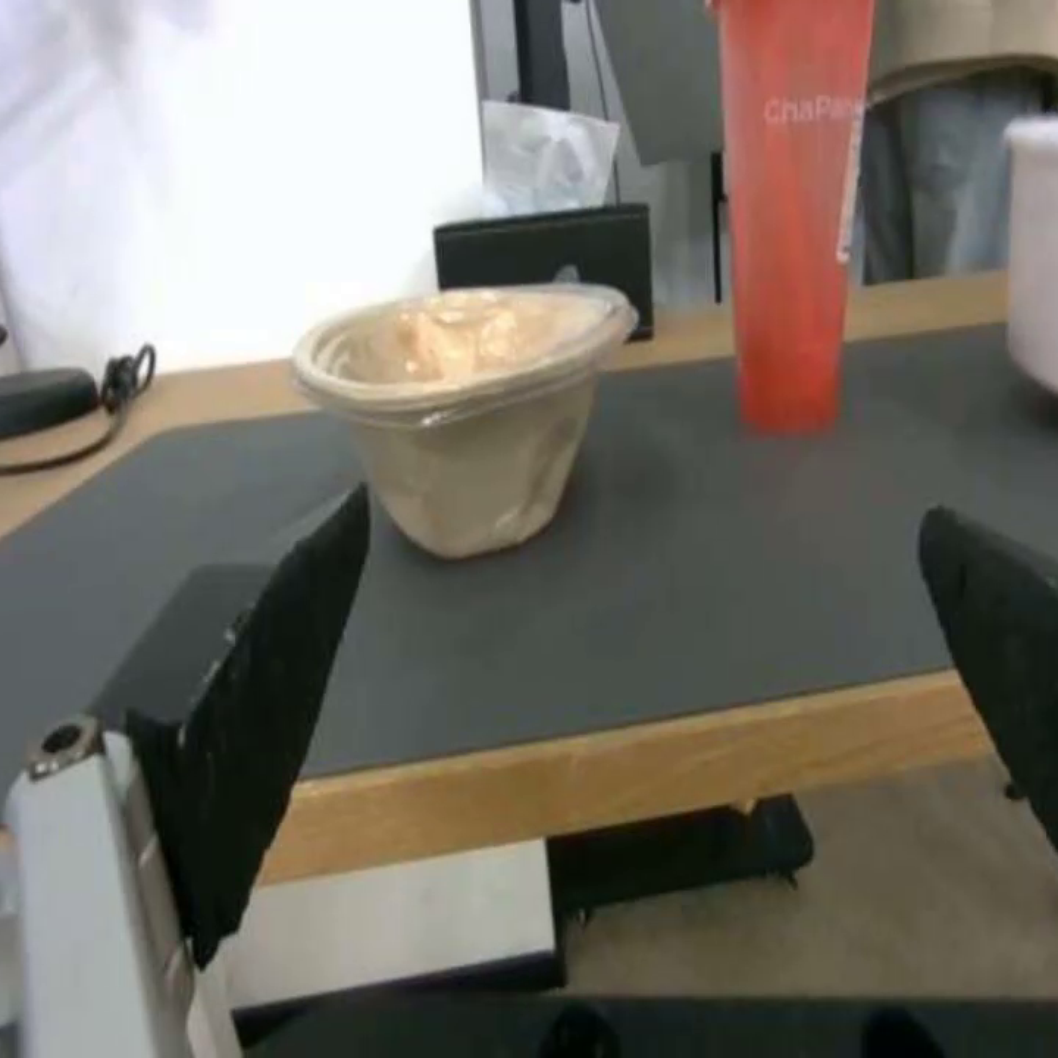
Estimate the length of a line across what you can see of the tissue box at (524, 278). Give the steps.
Physical size ≈ 19.0 cm
Edges: (439, 283), (650, 271)
Apparent size = √((650 − 439)² + (283 − 271)²) = 211 px
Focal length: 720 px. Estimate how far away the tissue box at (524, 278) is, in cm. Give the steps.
Depth = focal length × physical size ÷ apparent size = 720 × 19.0 ÷ 211 = 64.8 cm
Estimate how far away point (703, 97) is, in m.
1.72
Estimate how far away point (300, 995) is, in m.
1.09
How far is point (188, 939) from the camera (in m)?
0.08
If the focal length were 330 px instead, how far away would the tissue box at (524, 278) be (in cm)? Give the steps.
Depth = focal length × physical size ÷ apparent size = 330 × 19.0 ÷ 211 = 29.7 cm
